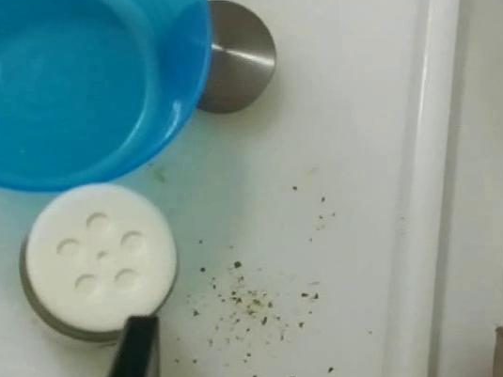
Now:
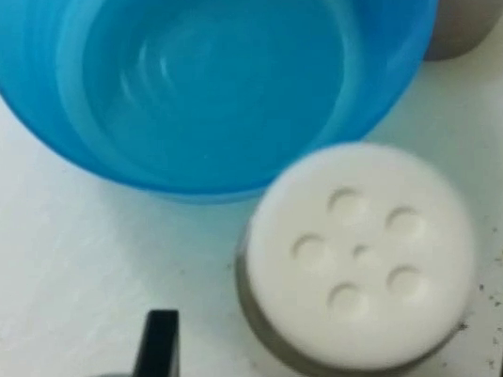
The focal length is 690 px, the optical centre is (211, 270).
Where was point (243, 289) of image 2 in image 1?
[22, 267]
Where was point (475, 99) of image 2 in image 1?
[236, 147]
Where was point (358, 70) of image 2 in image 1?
[154, 108]
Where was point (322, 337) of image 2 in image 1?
[68, 306]
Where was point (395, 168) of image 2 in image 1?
[134, 205]
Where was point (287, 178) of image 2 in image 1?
[63, 199]
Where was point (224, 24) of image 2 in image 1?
[56, 47]
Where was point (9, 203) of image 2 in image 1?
out of view
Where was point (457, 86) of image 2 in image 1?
[225, 134]
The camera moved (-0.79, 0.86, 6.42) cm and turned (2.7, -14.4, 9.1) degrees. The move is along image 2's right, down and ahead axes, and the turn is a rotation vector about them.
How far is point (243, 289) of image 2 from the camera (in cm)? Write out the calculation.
Match in image 1: (22, 267)
Lens distortion: small
Corrected for the turn = (22, 267) rotated by (-2.7, 14.4, -9.1) degrees = (203, 315)
Shift in x = 203 - 243 = -40 px
Pixels from centre = 203 - 211 = -8 px
Depth = (focal length × move right - pixels from centre × move ahead) / shift = (690 × (-0.79) - (-8) × 6.42) / (-40) = (-545.1 - (-51.36)) / (-40) = -493.74 / (-40) = 12.3 cm
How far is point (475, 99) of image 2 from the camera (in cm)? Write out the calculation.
Match in image 1: (236, 147)
Lens distortion: small
Corrected for the turn = (236, 147) rotated by (-2.7, 14.4, -9.1) degrees = (395, 160)
Shift in x = 395 - 475 = -80 px
Pixels from centre = 395 - 211 = 184 px
Depth = (focal length × move right - pixels from centre × move ahead) / shift = (690 × (-0.79) - 184 × 6.42) / (-80) = (-545.1 - 1181.28) / (-80) = -1726.38 / (-80) = 21.6 cm
